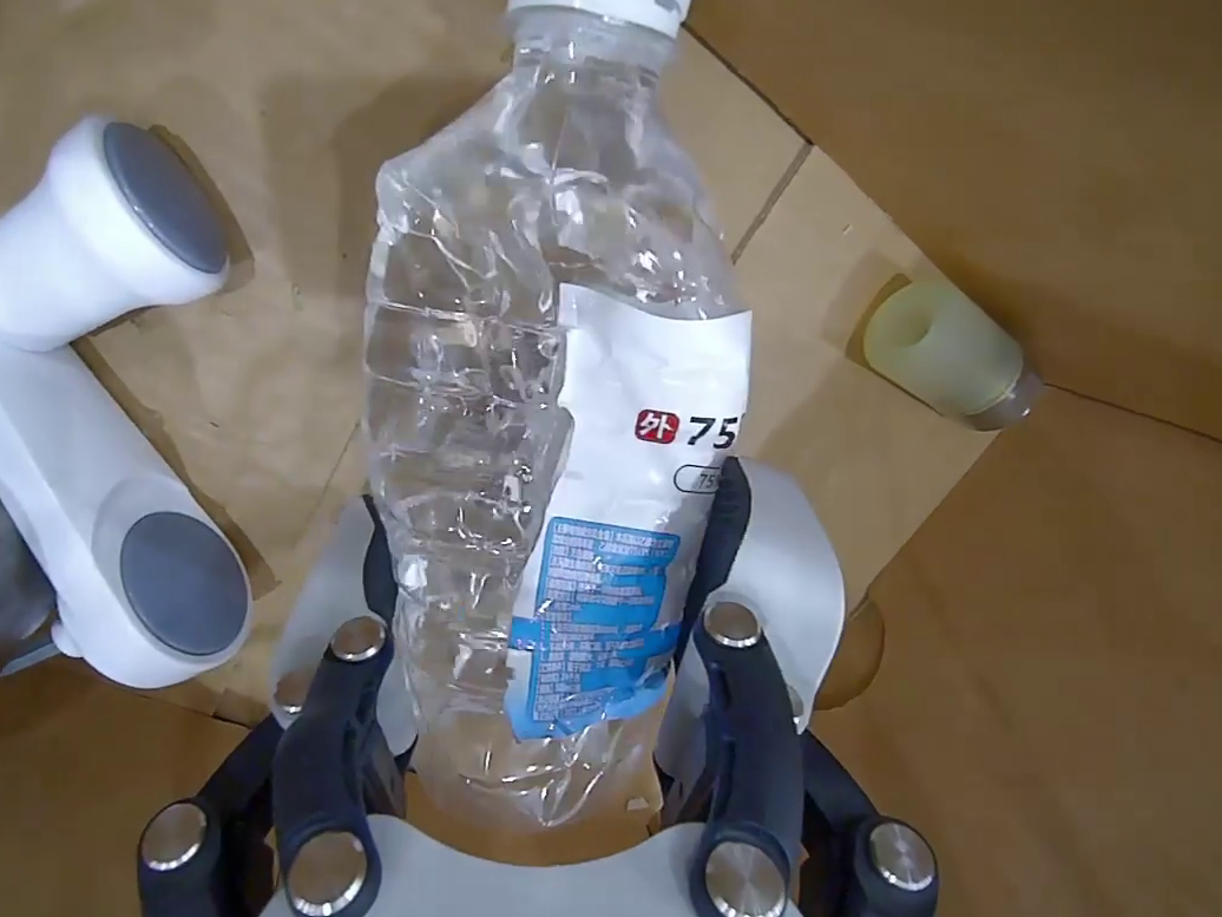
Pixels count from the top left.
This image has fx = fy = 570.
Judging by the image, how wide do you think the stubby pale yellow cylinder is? about 0.027 m
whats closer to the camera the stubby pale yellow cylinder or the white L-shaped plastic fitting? the white L-shaped plastic fitting
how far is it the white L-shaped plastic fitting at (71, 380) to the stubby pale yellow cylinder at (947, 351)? about 0.199 m
